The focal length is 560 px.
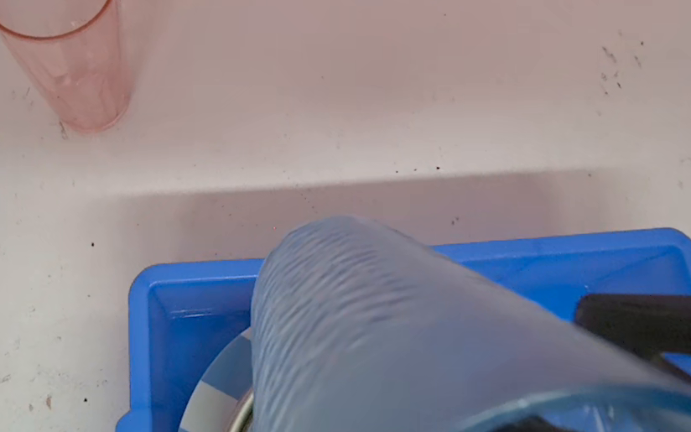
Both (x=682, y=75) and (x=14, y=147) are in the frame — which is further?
(x=682, y=75)

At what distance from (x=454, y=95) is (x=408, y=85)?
0.137 ft

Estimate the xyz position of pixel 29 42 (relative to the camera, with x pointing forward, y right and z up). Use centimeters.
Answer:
(30.1, -18.4, 9.5)

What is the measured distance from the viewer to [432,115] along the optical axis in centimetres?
51.0

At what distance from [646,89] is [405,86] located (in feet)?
0.743

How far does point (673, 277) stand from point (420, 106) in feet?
0.716

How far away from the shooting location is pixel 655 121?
0.560m

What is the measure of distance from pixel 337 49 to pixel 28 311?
32.9 cm

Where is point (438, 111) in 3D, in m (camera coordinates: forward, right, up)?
(0.512, 0.076, 0.086)

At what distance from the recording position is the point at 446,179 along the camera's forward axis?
494 millimetres

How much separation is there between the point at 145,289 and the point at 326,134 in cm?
22.0

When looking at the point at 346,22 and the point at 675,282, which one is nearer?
the point at 675,282

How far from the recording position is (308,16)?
51.4 cm

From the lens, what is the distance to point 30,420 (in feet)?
1.193

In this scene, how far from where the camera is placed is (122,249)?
0.413 m

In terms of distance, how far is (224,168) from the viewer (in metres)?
0.452

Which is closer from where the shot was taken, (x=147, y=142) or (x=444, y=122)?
(x=147, y=142)

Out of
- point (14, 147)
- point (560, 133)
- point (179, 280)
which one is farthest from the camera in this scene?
point (560, 133)

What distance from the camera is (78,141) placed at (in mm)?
430

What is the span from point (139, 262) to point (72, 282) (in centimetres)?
5.1

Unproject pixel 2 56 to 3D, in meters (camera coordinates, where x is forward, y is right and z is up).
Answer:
(0.436, -0.292, 0.127)

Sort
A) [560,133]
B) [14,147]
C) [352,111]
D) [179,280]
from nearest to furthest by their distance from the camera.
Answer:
[179,280] < [14,147] < [352,111] < [560,133]

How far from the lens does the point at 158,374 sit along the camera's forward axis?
1.066 feet
